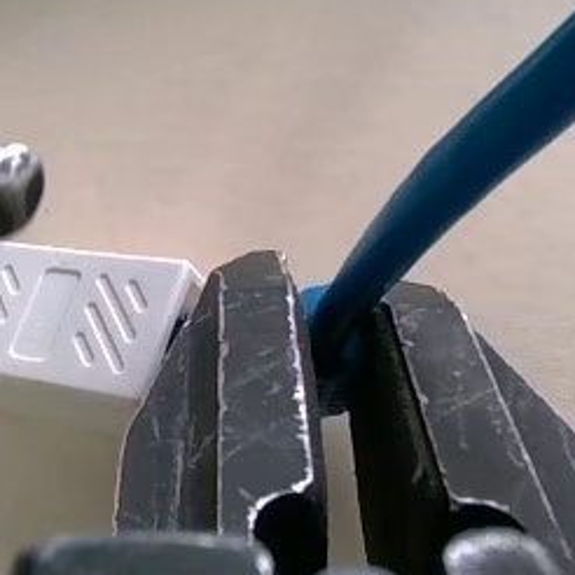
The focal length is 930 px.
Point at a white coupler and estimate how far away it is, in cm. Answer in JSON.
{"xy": [61, 328], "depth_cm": 12.4}
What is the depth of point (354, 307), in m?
0.08
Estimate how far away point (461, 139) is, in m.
0.07
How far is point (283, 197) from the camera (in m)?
0.14
